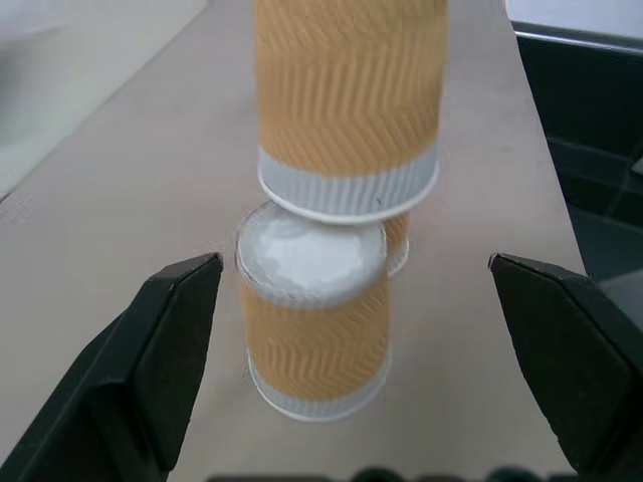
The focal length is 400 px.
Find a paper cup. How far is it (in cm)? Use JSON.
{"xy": [313, 276], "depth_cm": 12.5}
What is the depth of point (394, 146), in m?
0.116
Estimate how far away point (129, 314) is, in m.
0.068
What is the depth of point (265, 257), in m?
0.130
